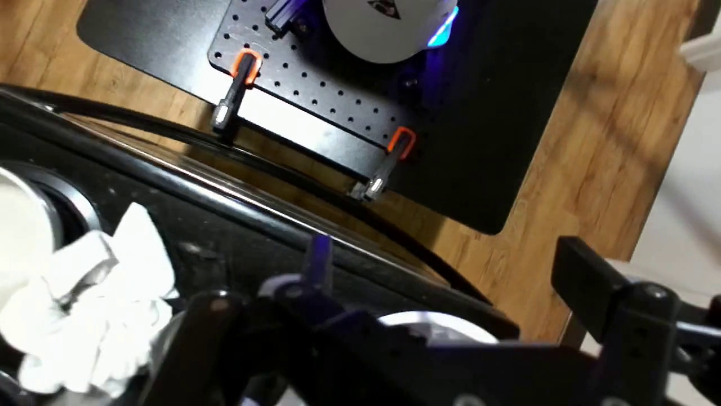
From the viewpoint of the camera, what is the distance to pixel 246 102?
51.1 cm

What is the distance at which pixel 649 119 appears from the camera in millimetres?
1741

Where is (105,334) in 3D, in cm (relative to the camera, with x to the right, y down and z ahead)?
(-26.0, 13.2, 41.9)

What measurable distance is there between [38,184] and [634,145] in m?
1.98

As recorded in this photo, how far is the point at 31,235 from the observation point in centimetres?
43.5

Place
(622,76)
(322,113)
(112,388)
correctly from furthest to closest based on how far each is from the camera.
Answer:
(622,76)
(322,113)
(112,388)

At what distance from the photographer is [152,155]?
0.49 m

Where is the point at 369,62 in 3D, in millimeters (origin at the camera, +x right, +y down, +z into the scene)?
(8, -183, 537)

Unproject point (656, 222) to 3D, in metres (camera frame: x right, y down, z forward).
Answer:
(1.234, 0.078, 1.739)

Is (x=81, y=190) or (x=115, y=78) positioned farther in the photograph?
(x=115, y=78)

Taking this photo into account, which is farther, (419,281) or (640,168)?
(640,168)

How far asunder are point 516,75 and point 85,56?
51.33 inches

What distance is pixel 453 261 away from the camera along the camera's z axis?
5.066ft

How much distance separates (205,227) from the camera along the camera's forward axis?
479mm

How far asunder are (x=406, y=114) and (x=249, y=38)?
0.717 ft

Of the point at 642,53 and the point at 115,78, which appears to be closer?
the point at 115,78

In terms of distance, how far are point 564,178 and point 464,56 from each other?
4.236 ft

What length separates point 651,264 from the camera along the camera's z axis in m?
1.69

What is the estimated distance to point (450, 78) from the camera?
0.56 m

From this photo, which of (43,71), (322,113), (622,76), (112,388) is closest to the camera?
(112,388)

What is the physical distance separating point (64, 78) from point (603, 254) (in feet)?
6.76

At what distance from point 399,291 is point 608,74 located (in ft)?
5.35

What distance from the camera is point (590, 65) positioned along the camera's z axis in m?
1.68
